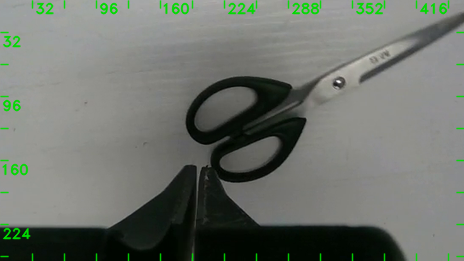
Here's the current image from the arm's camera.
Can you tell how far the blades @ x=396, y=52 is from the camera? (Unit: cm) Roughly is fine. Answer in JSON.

{"estimate_cm": 18}

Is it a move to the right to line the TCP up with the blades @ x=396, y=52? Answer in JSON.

{"estimate": true}

